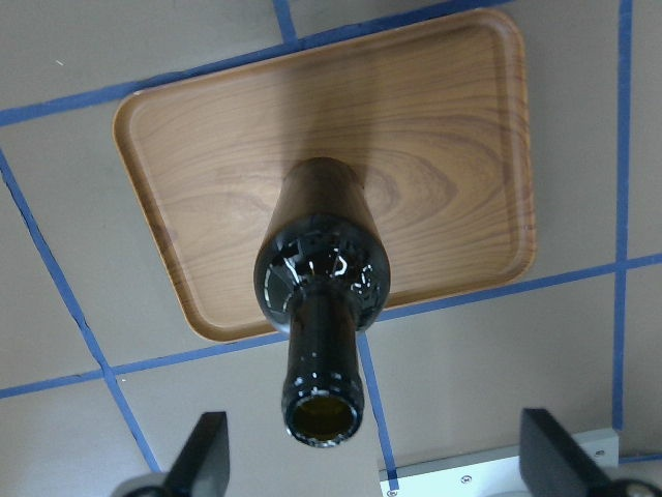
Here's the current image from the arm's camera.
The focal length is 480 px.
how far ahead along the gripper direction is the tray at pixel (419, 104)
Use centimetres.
22.0cm
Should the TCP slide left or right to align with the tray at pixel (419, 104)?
right
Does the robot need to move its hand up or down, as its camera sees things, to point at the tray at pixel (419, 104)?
up
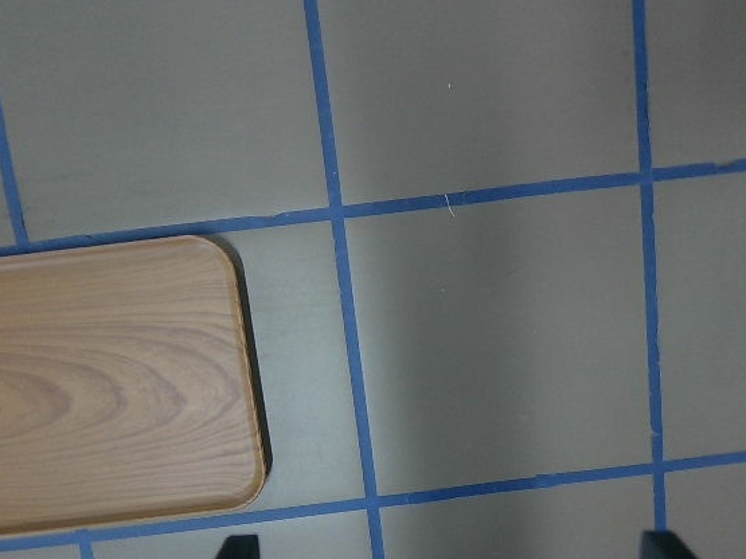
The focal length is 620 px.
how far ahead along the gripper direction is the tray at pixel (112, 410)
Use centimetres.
33.5cm
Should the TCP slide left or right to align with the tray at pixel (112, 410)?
left
